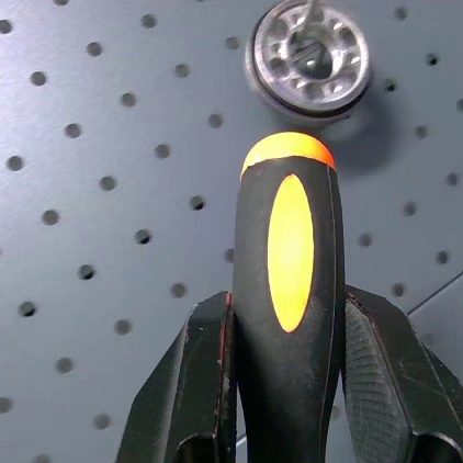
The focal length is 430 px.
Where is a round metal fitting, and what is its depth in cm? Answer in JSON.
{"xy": [311, 56], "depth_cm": 17.1}
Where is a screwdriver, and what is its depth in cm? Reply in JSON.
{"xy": [289, 243], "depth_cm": 8.7}
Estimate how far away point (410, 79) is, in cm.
19.9
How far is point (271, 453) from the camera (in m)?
0.08
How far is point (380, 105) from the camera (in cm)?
19.6
